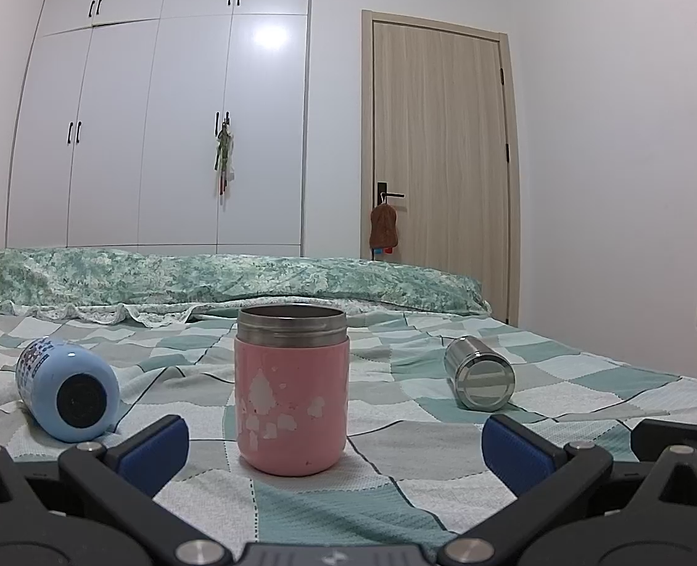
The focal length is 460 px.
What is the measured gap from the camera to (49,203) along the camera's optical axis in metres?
2.16

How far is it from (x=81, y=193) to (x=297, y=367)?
243.0 cm

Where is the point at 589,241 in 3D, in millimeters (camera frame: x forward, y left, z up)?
(1964, -1137, 203)

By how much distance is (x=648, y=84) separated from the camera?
1.47 m

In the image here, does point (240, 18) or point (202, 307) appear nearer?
point (202, 307)

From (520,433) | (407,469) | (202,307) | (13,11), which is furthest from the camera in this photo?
(13,11)

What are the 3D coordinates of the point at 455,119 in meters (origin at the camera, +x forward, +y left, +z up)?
(2.478, -0.613, 0.940)

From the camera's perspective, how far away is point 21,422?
303 millimetres

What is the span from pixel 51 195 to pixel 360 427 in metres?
2.51

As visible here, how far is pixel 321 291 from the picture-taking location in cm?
116.0

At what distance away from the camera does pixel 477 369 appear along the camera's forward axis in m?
0.45

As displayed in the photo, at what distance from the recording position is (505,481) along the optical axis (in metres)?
0.12

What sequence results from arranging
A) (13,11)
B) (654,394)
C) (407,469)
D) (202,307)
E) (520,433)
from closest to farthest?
(520,433)
(407,469)
(654,394)
(202,307)
(13,11)

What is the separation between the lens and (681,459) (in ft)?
0.25

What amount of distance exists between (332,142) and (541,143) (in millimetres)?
1165

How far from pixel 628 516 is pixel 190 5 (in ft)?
9.56

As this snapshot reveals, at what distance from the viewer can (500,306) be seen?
253.8 cm

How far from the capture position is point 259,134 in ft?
7.61

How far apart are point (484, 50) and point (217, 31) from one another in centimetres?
158.9

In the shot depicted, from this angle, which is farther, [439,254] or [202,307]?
[439,254]

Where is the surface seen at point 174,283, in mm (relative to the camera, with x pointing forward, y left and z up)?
(1157, 459, 2)

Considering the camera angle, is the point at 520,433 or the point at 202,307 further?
the point at 202,307

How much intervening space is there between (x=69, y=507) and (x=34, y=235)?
269.5 centimetres
